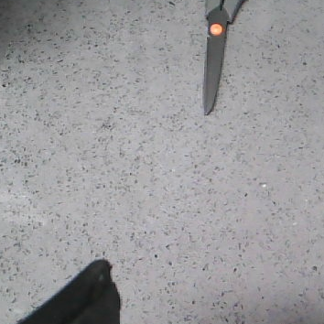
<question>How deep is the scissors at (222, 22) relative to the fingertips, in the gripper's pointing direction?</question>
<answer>29.5 cm</answer>
